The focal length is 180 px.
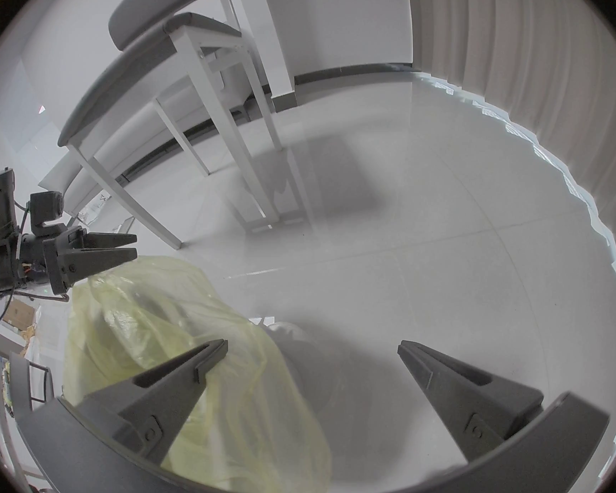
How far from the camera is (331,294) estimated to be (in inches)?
12.82

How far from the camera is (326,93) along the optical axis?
1010 mm

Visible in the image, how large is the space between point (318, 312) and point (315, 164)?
445 mm

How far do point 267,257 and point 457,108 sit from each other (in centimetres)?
117.9

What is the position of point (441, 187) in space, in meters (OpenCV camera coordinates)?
(0.341, -0.155, 0.399)

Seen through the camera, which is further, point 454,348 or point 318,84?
point 318,84

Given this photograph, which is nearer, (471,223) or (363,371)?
(363,371)

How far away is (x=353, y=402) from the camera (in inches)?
8.75

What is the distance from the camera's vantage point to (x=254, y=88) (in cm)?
46.2

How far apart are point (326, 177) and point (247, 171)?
245 mm

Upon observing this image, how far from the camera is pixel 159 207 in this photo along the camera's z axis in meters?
0.70

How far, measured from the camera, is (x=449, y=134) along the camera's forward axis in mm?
527

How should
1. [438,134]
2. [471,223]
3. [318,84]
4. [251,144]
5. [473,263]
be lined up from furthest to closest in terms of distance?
[318,84] → [251,144] → [438,134] → [471,223] → [473,263]

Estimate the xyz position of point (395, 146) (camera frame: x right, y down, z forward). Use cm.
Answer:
(28.5, -33.1, 52.9)

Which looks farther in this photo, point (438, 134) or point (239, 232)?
point (438, 134)

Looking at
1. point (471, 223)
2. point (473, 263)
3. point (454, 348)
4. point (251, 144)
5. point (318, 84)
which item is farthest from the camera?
point (318, 84)

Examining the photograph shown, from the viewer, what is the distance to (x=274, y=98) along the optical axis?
88.3 centimetres

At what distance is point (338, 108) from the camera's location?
2.641 ft

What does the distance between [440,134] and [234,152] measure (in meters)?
0.71

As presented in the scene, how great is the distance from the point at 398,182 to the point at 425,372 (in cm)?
47.1

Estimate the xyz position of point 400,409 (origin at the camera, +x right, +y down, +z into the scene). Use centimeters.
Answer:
(13.8, 24.2, 19.9)

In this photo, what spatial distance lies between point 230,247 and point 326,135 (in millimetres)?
544

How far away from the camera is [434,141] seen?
0.51 meters
